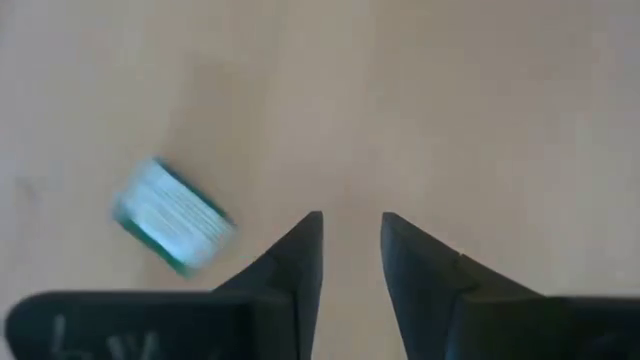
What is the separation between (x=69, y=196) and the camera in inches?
6.28

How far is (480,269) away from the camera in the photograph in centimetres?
6.8

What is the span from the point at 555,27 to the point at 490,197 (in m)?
0.10

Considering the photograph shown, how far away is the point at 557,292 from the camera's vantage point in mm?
178

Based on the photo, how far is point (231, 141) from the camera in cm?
16.5

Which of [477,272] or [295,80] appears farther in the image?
[295,80]

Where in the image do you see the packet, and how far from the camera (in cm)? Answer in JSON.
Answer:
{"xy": [172, 216], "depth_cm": 16.1}

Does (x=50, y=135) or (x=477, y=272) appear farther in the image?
(x=50, y=135)

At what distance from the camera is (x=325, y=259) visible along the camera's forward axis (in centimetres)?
16.8

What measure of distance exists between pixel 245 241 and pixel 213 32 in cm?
10.8

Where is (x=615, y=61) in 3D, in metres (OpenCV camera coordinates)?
(0.166, -0.067, 0.180)

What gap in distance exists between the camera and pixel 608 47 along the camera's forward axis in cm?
18.0

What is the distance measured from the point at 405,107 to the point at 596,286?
147mm

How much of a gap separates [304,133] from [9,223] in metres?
0.15

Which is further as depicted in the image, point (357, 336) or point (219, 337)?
point (357, 336)

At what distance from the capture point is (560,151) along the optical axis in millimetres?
178

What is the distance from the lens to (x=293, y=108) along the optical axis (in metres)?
0.17

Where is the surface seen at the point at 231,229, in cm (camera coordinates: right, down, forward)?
(-4.5, 2.5, 16.5)
